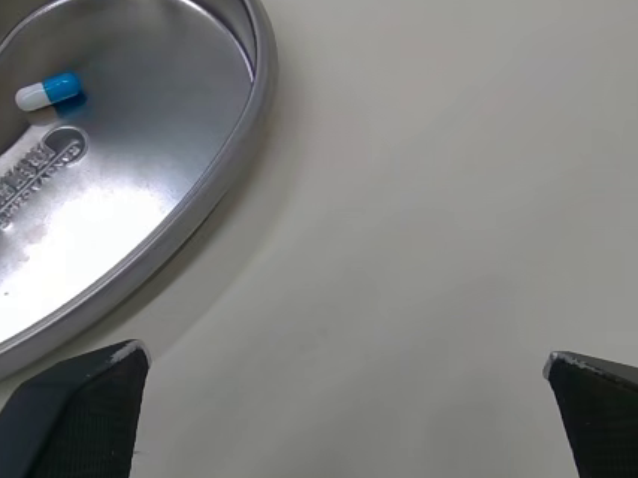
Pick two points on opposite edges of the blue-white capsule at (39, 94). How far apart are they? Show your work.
Physical span ≈ 2.2 cm
Endpoints: (16, 103), (78, 81)
Apparent span = √((78 - 16)² + (103 - 81)²) = 66 px
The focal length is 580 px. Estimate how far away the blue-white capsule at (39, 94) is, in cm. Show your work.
Distance = focal length × physical span / apparent span = 580 × 2.2 / 66 = 19.3 cm
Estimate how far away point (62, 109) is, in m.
0.19
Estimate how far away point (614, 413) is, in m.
0.08
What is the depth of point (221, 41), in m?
0.20
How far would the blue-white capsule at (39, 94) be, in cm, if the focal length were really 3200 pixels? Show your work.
Distance = focal length × physical span / apparent span = 3200 × 2.2 / 66 = 106.7 cm
